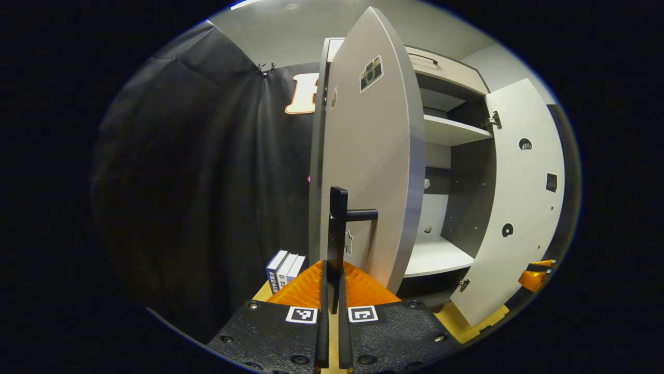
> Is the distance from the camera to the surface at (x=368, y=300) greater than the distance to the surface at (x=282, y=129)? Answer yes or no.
No.
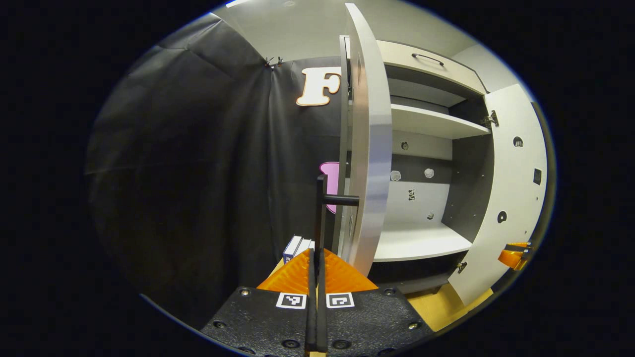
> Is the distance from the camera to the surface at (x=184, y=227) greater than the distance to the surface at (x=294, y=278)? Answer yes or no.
Yes.
